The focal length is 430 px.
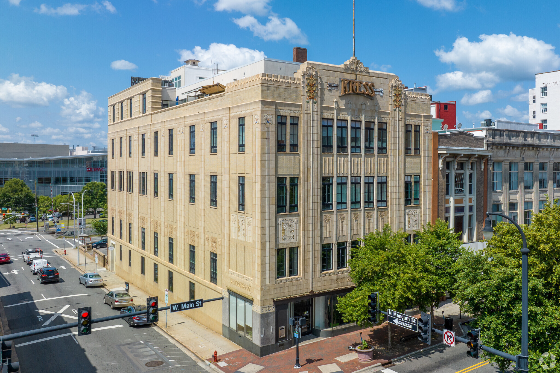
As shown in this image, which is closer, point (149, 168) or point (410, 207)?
point (410, 207)

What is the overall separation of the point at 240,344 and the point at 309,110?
16.8 metres

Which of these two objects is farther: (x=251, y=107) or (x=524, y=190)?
(x=524, y=190)

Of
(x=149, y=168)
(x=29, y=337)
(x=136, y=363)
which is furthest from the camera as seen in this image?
(x=149, y=168)

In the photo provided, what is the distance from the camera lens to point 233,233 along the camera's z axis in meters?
31.0

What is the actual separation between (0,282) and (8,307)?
42.7ft

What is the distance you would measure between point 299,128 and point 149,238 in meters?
23.3

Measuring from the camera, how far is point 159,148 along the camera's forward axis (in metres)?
43.0

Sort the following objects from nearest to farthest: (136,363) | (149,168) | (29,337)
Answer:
(136,363) < (29,337) < (149,168)

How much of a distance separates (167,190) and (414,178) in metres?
22.8

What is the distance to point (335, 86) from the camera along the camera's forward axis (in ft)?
102

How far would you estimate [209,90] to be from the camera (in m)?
37.0

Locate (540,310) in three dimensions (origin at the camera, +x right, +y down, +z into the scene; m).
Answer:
(11.62, 5.51, 19.27)

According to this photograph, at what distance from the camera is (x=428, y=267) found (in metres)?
27.3

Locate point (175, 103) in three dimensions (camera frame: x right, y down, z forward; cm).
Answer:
(-1116, -890, 4644)

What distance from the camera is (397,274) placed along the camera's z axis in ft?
87.5

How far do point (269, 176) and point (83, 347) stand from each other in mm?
17318

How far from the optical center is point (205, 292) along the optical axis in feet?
113

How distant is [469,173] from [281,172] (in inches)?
869

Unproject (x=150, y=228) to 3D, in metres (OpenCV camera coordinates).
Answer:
(-13.34, 4.33, 44.69)

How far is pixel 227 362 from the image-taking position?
89.5 feet

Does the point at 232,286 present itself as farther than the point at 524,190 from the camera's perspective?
No

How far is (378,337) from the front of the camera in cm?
3050
